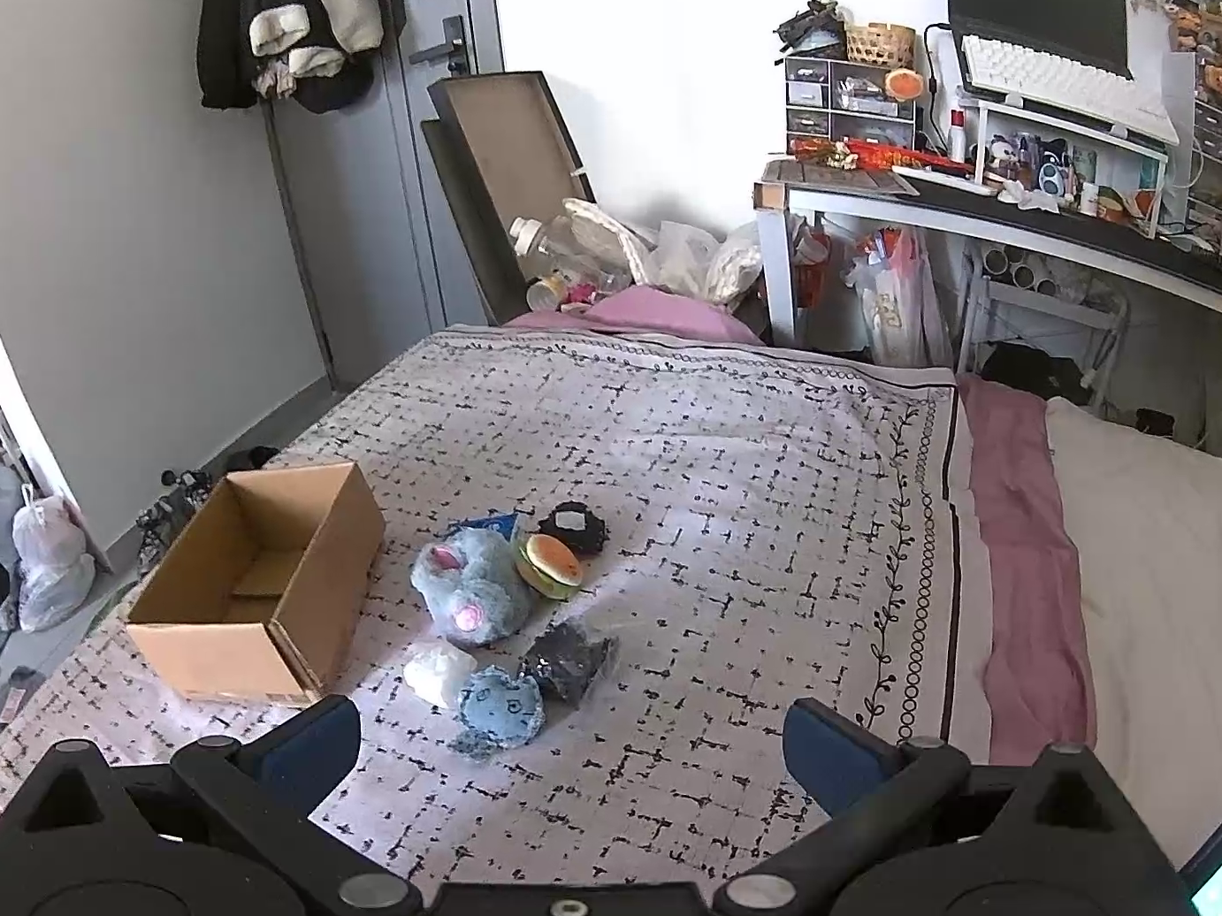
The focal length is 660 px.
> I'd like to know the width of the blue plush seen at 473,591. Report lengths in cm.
7.1 centimetres
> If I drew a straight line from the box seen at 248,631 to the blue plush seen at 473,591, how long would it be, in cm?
16.2 centimetres
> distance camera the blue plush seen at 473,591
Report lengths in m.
0.460 metres
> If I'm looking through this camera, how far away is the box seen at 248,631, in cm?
41.0 centimetres
